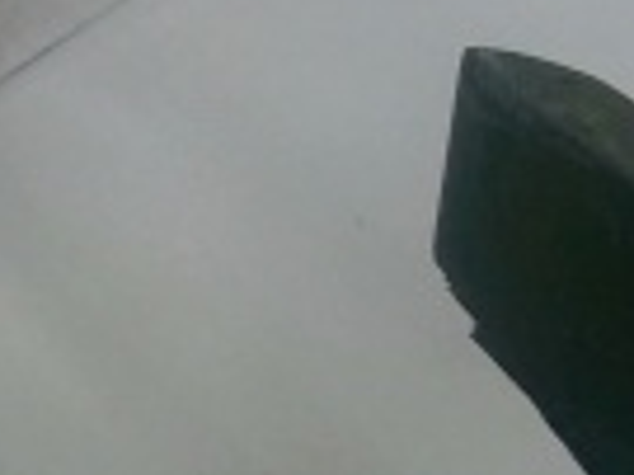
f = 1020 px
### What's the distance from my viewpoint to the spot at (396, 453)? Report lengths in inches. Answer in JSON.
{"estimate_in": 8.0}

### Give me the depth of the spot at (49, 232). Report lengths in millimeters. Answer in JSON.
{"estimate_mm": 216}

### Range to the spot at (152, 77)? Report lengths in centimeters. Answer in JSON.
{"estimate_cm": 24.6}

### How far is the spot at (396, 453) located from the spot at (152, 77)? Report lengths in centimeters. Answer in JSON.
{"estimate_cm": 10.4}

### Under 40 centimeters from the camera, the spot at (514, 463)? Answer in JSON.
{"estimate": true}

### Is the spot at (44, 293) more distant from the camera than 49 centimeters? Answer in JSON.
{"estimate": false}

